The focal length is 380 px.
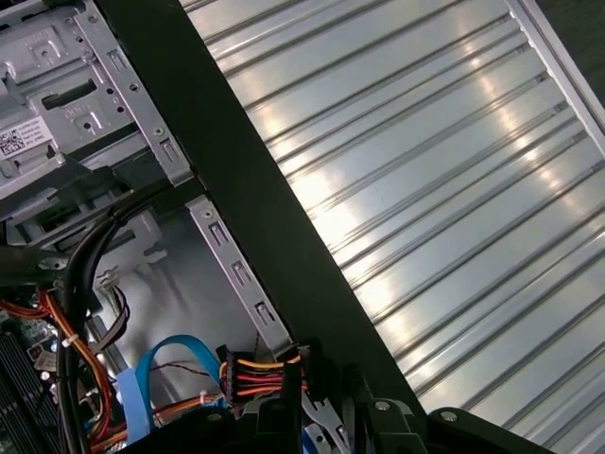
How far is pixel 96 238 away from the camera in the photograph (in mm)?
208

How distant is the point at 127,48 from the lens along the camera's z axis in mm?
181

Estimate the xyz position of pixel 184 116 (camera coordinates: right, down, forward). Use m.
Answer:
(-0.058, -0.056, 0.181)

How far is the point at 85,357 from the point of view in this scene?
0.228 meters

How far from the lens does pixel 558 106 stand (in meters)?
0.422

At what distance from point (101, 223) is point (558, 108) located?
18.79 inches

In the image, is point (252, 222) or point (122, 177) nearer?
point (252, 222)

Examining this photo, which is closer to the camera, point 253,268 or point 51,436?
point 253,268

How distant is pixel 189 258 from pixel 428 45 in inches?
13.35

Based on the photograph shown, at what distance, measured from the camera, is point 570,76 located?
0.427 m

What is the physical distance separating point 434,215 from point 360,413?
11.88 inches

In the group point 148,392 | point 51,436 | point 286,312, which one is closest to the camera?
point 148,392

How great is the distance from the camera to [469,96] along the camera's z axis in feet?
1.335

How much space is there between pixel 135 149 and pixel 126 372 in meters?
0.107

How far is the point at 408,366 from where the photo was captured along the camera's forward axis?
36.4 cm

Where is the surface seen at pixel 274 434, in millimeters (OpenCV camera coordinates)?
(-7, 49, 90)

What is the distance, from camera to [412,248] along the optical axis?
377 mm

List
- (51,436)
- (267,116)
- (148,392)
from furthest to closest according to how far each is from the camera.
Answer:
1. (267,116)
2. (51,436)
3. (148,392)

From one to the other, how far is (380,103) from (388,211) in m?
0.115

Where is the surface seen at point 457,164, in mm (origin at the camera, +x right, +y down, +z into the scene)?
(163, -71, 394)

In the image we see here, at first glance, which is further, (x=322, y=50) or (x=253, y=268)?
(x=322, y=50)

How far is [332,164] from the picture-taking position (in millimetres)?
377

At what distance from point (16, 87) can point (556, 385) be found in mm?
506
